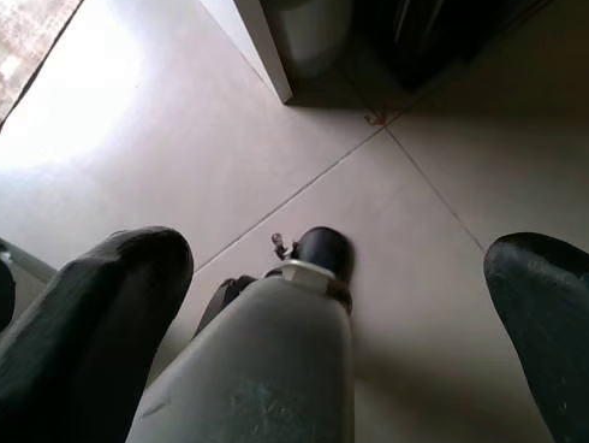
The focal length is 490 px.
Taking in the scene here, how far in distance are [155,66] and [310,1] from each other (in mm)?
307

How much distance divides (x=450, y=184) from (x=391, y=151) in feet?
0.286

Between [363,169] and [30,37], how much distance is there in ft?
1.676

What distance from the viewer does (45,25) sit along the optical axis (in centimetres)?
67.7

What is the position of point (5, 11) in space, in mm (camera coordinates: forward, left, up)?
(685, 420, 305)

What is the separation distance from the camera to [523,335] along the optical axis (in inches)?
3.57

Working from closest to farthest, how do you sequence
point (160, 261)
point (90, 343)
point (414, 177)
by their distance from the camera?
point (90, 343), point (160, 261), point (414, 177)

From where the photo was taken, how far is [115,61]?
0.664 meters

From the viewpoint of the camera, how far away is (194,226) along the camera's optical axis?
0.652 m

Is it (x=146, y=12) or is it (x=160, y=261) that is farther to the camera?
(x=146, y=12)

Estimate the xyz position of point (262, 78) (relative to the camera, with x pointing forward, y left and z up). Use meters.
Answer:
(0.642, 0.043, 0.192)

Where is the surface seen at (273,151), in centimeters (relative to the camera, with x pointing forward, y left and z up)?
(64.2, 2.8, 9.4)

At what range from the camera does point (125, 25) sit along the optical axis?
663 millimetres

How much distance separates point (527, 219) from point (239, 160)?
380 mm

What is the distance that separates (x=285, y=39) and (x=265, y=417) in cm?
43.1

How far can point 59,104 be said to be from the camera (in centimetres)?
67.4

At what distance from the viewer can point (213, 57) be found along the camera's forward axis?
64.9 cm

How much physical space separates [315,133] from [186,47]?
214 mm

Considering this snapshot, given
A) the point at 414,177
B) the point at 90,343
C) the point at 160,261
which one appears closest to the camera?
the point at 90,343

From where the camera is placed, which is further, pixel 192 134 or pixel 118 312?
pixel 192 134

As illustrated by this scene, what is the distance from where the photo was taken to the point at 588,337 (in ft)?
0.234

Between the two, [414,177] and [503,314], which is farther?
[414,177]

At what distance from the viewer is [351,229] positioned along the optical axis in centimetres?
63.2
